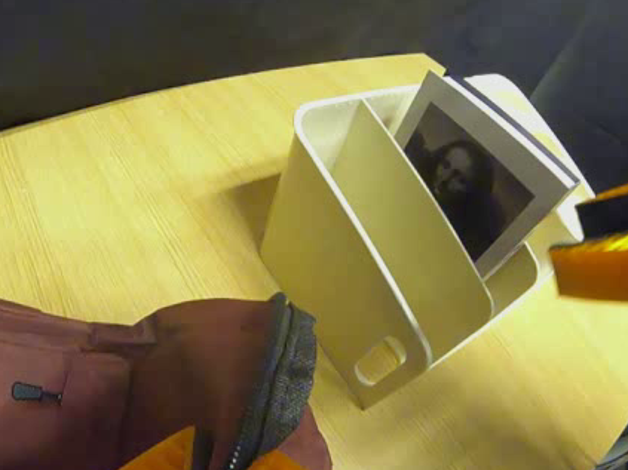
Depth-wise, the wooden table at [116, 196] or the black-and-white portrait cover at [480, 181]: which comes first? black-and-white portrait cover
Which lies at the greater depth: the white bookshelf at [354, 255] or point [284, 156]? point [284, 156]
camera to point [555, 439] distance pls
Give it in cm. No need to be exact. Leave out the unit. 47
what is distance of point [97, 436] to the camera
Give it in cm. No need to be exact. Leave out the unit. 28
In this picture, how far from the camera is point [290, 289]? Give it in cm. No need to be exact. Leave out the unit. 48
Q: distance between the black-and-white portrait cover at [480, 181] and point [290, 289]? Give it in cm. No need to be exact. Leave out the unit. 22
